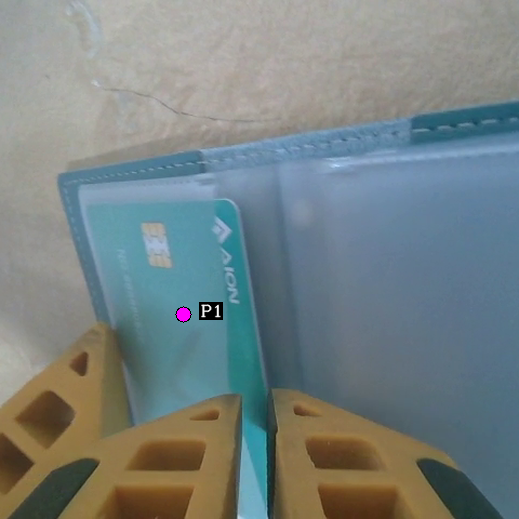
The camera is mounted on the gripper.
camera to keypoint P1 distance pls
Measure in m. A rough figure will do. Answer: 0.10
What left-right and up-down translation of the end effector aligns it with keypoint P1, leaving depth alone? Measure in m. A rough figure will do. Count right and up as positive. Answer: (-0.02, 0.01)
